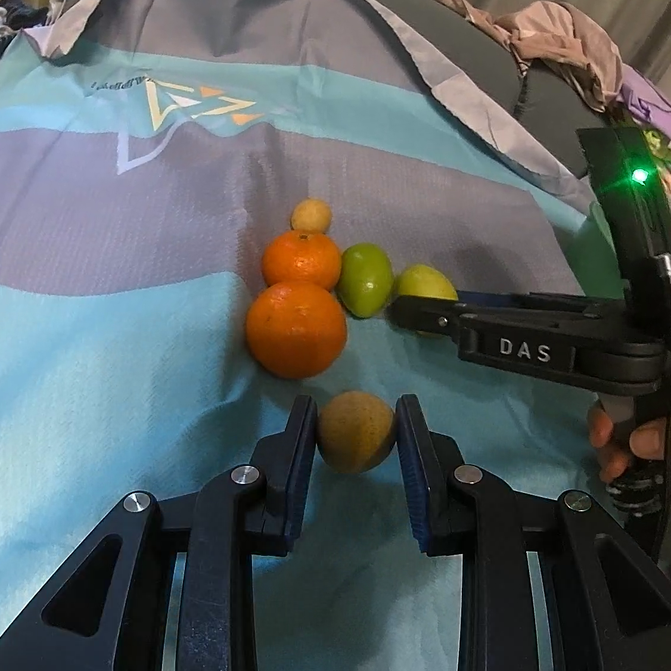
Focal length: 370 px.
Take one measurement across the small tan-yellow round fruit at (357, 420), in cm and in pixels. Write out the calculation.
Actual size ≈ 2.7 cm
Opposite edges: (357, 390), (357, 474)
Size in the image = 474 − 390 = 84 px
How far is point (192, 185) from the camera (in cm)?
21.1
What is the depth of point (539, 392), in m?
0.23
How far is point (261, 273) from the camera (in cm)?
18.6
